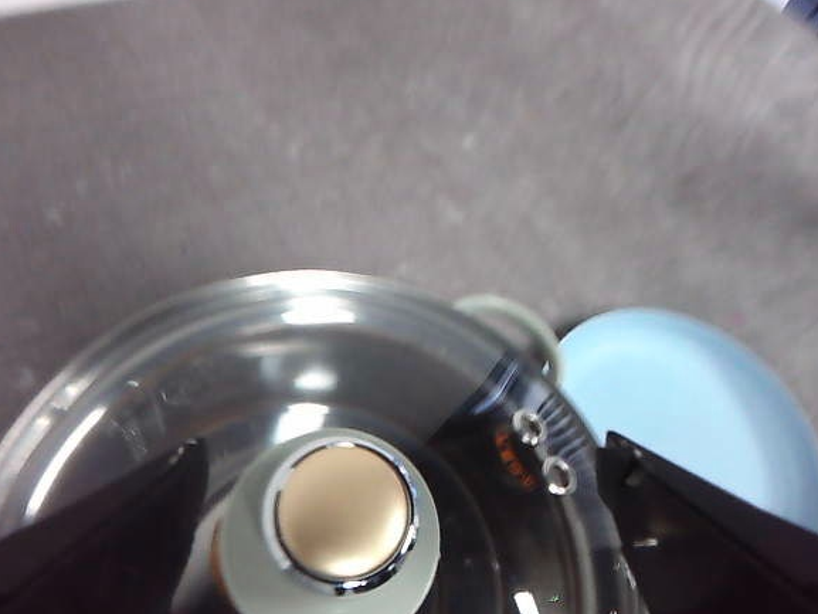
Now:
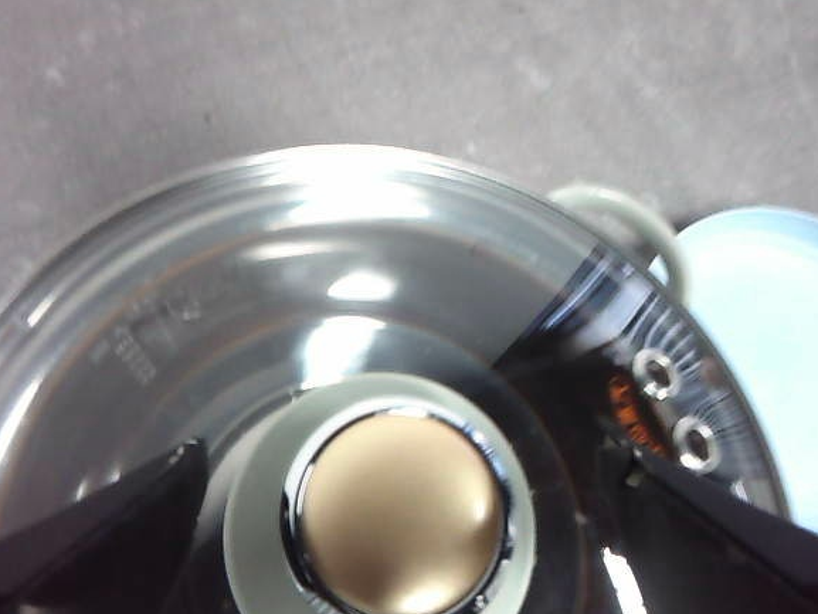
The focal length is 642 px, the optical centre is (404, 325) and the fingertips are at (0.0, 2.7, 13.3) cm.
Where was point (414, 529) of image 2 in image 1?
[351, 519]
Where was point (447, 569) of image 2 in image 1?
[373, 545]
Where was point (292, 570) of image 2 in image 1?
[274, 552]
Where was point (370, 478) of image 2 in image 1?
[322, 487]
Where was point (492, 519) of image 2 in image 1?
[403, 513]
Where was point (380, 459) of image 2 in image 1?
[329, 475]
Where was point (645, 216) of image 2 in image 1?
[528, 318]
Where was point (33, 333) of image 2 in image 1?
[65, 415]
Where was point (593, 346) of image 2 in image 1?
[491, 412]
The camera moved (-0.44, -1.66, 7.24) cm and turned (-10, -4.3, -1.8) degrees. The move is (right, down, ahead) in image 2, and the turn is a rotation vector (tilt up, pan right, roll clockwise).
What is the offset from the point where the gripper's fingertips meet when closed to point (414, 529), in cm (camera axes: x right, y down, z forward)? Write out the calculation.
Match in image 1: (351, 519)
Lens distortion: small
Corrected for the turn = (351, 519) rotated by (10, 4.3, 1.8) degrees = (396, 400)
Shift in y = 400 - 529 = -129 px
Pixels from centre = 400 - 325 = 75 px
Depth = (focal length × move down - pixels from centre × move ahead) / shift = (642 × (-1.66) - 75 × 7.24) / (-129) = (-1065.72 - 543) / (-129) = -1608.72 / (-129) = 12.5 cm
Right of the camera = (x - centre x) × depth / focal length = (414 - 404) × 12.5 / 642 = 0.2 cm
Down from the camera = (y - centre y) × depth / focal length = (529 - 325) × 12.5 / 642 = 4.0 cm
From the fingertips = (right, down, depth) - fingertips = (0.2, 4.0, 12.5) - (0.0, 2.7, 13.3) = (0.2, 1.3, -0.8) cm
Would the fingertips close on that exact spot? yes
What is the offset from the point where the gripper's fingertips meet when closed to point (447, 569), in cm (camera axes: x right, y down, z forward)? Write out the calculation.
Match in image 1: (373, 545)
Lens distortion: small
Corrected for the turn = (373, 545) rotated by (10, 4.3, 1.8) degrees = (417, 425)
Shift in y = 425 - 569 = -144 px
Pixels from centre = 425 - 325 = 100 px
Depth = (focal length × move down - pixels from centre × move ahead) / shift = (642 × (-1.66) - 100 × 7.24) / (-144) = (-1065.72 - 724) / (-144) = -1789.72 / (-144) = 12.4 cm
Right of the camera = (x - centre x) × depth / focal length = (447 - 404) × 12.4 / 642 = 0.8 cm
Down from the camera = (y - centre y) × depth / focal length = (569 - 325) × 12.4 / 642 = 4.7 cm
From the fingertips = (right, down, depth) - fingertips = (0.8, 4.7, 12.4) - (0.0, 2.7, 13.3) = (0.8, 2.0, -0.9) cm
Would the fingertips close on that exact spot? maybe
